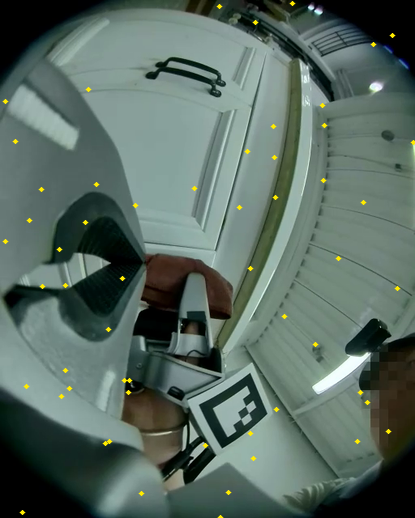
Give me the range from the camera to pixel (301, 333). 1.658m.
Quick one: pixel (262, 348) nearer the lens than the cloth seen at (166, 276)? nope
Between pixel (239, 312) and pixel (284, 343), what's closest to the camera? Pixel (239, 312), I think.
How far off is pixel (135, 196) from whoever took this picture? Depth: 0.151m.
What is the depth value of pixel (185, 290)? Roughly 0.146m from the viewpoint.
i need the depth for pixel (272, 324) Pixel (272, 324) sits about 2.313m away.
